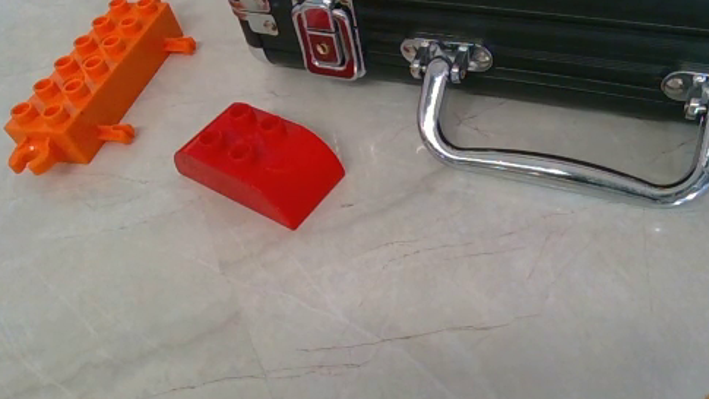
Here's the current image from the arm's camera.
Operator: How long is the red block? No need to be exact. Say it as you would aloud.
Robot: Five centimetres.
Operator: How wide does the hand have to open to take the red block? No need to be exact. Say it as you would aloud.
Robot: Four centimetres.
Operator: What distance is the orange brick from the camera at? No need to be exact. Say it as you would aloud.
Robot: Twenty-five centimetres.
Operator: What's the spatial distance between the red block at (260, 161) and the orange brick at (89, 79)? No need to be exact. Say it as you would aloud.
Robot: Ten centimetres.
